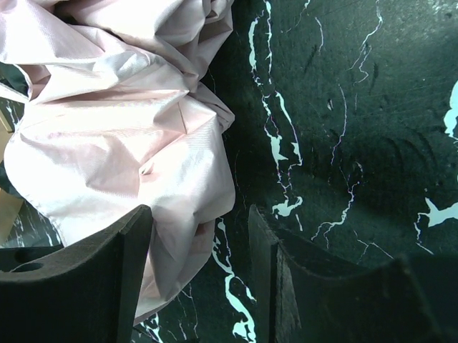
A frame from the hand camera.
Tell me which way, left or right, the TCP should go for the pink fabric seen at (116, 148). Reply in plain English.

That's left.

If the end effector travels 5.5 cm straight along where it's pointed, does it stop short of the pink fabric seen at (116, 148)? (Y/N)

N

